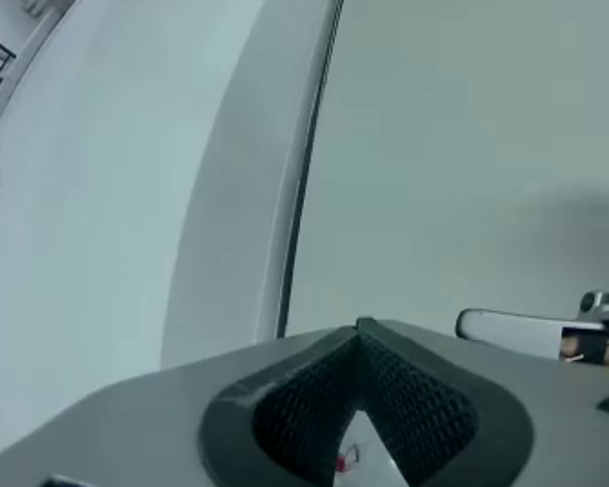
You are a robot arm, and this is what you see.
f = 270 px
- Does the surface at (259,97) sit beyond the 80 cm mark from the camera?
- no
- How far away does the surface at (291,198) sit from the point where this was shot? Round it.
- 48 cm, roughly.
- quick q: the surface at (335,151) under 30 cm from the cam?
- no
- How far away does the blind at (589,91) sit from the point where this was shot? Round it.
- It's roughly 27 cm from the lens.
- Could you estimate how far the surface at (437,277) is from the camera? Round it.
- Somewhere near 36 cm.
